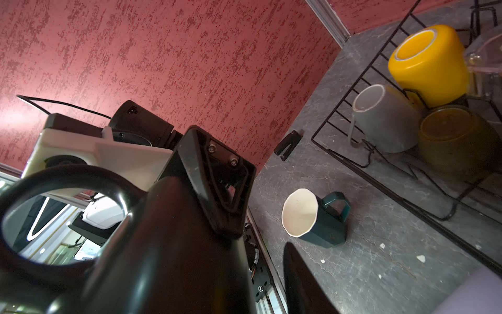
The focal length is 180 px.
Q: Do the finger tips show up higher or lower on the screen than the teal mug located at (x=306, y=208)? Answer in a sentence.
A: The finger tips are lower in the image.
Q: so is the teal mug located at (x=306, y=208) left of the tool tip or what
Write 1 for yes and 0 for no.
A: 0
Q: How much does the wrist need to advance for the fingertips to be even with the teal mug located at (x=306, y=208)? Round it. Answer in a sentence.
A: Looking down the gripper's axis, the fingertips are behind the teal mug located at (x=306, y=208) by 21 cm.
